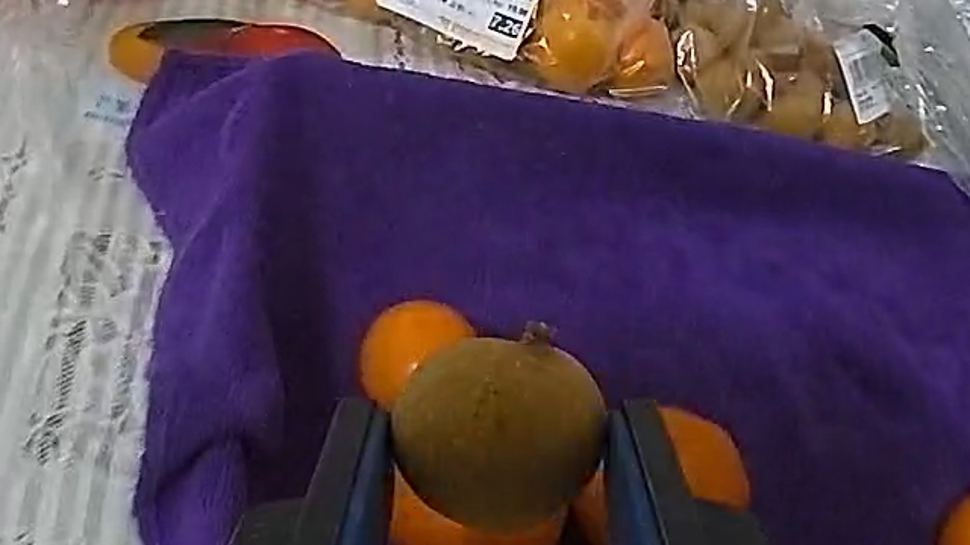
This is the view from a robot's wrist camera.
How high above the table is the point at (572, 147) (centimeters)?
about 2.6 centimeters
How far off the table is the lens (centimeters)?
about 20.5 centimeters
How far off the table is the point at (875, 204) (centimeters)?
about 2.5 centimeters
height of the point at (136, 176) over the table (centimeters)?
about 0.0 centimeters
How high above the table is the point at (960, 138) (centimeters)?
about 4.8 centimeters
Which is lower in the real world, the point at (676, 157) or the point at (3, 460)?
the point at (3, 460)
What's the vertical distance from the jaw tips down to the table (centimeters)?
about 9.5 centimeters
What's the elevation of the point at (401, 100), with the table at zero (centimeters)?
about 3.3 centimeters
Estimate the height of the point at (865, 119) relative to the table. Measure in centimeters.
about 2.9 centimeters
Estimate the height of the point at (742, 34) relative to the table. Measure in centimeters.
about 3.4 centimeters
